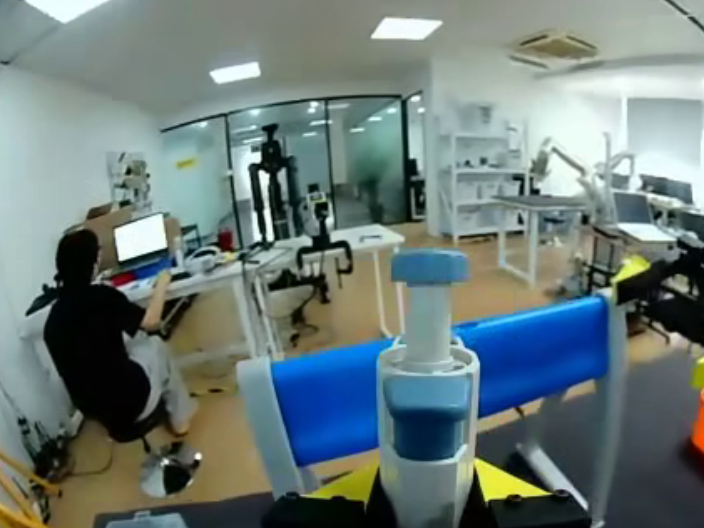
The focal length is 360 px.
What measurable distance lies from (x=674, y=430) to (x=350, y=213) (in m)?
5.677

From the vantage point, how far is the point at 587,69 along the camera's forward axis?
333.5cm

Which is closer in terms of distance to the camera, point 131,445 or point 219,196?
point 131,445

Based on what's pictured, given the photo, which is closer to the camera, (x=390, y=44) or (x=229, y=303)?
(x=229, y=303)

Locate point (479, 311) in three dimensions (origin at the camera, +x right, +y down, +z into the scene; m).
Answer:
(0.944, 0.345, 2.511)

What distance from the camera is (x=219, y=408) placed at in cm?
180.1

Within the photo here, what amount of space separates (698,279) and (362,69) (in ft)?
17.623

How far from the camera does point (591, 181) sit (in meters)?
2.214

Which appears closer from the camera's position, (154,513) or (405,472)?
(405,472)

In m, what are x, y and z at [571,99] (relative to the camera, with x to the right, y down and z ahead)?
(3.293, -2.892, 4.538)

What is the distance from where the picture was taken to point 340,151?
5.611m

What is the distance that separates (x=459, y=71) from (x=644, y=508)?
5.089 m

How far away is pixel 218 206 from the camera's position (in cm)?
544.9

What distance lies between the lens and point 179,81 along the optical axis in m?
3.752

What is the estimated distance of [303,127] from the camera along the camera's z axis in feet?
17.772

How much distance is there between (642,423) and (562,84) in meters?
5.872

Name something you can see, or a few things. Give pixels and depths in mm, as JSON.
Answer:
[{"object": "upright pipette", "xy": [423, 396], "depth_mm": 72}]

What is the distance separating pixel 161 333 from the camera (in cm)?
283.9
